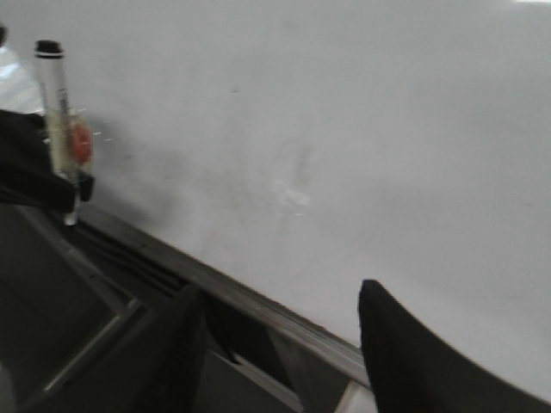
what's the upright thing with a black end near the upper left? It's a whitish marker with a black end.
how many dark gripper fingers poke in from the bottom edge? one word Two
What is the depth value of the rail @ (259, 301), in cm? Answer in JSON. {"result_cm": 32.1}
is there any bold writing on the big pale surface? No, it only has some faint smudges.
